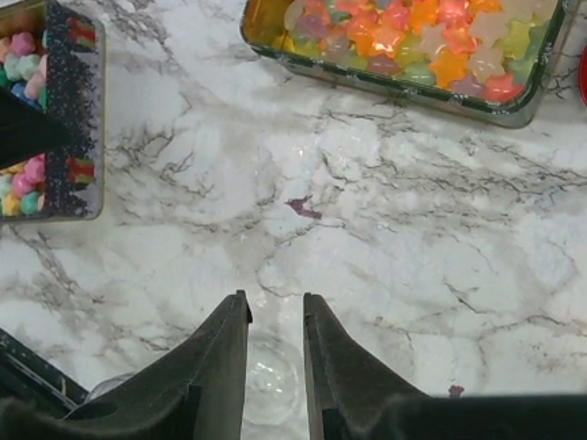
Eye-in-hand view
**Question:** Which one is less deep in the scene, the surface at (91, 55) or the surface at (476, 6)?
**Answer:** surface at (476, 6)

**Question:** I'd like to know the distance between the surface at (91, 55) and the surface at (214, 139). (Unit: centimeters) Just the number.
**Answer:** 13.8

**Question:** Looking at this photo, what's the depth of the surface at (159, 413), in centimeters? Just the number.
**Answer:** 7.0

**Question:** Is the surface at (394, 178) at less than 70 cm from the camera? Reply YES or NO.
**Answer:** YES

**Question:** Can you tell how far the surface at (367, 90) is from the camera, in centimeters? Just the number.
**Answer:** 33.6

